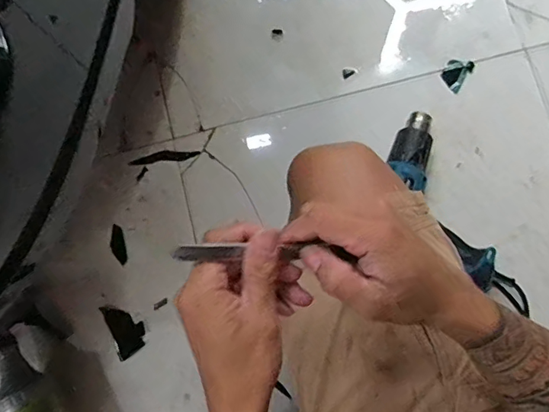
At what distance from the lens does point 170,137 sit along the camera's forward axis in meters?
0.798

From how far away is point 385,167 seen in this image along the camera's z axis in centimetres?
48.7

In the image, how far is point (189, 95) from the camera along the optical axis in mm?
811

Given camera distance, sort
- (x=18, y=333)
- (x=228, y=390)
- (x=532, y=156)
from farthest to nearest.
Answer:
(x=532, y=156), (x=18, y=333), (x=228, y=390)

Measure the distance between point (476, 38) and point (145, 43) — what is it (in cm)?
55.3

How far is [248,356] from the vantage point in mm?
269

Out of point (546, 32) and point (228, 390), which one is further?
point (546, 32)

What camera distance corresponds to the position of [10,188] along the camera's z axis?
512 mm

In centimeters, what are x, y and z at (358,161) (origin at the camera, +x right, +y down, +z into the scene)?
(8.4, -4.4, 47.8)

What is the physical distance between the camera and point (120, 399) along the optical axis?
710mm

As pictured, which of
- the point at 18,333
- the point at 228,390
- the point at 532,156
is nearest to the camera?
the point at 228,390

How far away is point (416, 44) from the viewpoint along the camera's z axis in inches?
31.85

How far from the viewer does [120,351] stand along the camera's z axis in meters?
0.734

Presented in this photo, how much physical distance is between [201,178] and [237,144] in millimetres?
82

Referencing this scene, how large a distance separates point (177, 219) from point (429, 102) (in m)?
0.454

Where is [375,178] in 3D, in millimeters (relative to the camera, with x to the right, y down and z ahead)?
(99, -27, 468)

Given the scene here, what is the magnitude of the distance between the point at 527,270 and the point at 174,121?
2.029 ft

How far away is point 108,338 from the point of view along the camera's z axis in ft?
2.420

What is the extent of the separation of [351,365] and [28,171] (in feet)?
1.316

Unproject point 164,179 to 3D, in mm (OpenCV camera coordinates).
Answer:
(-182, -44, 783)

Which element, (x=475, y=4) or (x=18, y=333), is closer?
(x=18, y=333)

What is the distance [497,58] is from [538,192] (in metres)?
0.233

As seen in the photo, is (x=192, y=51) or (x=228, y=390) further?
(x=192, y=51)
